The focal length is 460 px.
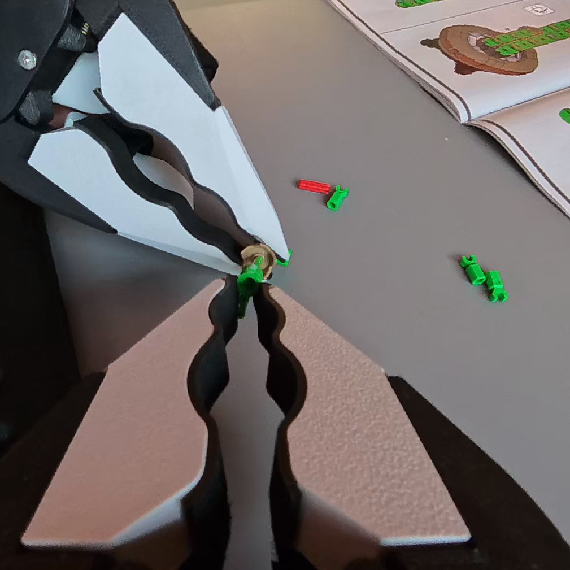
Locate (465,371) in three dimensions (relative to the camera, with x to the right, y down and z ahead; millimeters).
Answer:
(71, 36, 184)

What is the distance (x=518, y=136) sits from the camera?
263 millimetres

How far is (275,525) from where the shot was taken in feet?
0.458

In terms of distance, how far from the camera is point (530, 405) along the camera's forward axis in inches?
6.96

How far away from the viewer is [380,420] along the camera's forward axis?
83 millimetres

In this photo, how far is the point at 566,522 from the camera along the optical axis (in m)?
0.152

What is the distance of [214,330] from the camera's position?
0.106m

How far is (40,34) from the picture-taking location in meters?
0.149

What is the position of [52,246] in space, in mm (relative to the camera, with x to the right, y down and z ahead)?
(-109, -16, 206)

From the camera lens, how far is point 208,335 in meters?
0.105

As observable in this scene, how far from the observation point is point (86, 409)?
82 mm
